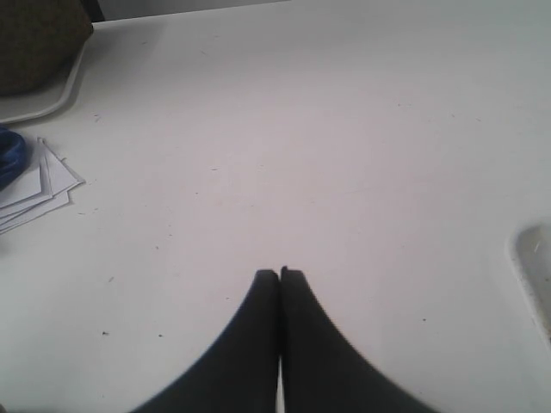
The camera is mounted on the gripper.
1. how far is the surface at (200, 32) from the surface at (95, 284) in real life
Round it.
42 centimeters
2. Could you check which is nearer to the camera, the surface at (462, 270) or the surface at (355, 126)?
the surface at (462, 270)
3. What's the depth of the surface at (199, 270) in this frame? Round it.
30 centimeters
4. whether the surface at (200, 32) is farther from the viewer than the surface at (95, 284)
yes
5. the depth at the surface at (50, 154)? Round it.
42 centimeters
